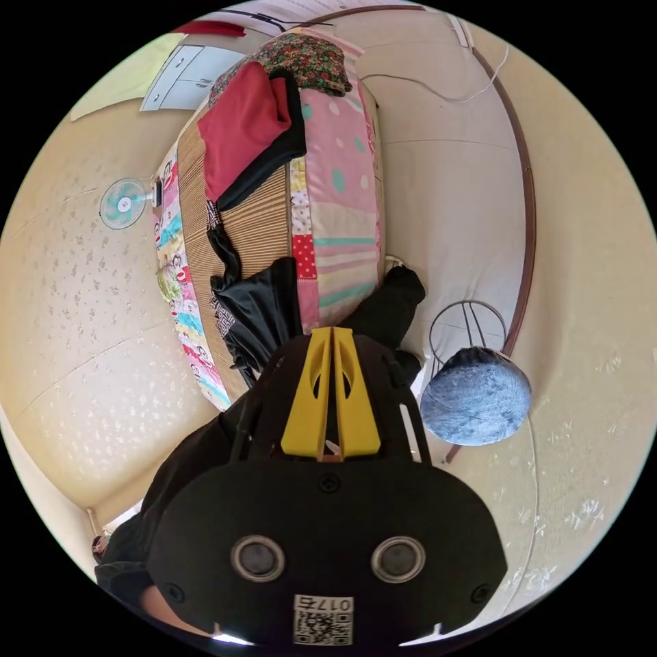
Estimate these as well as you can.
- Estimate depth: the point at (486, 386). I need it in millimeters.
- 468 mm.
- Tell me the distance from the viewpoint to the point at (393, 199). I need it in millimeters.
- 806 mm.
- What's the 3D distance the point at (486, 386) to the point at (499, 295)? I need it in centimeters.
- 59.9 cm.
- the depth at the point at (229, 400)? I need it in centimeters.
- 145.2 cm.
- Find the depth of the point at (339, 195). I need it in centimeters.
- 49.0 cm.
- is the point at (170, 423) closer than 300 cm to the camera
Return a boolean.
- True
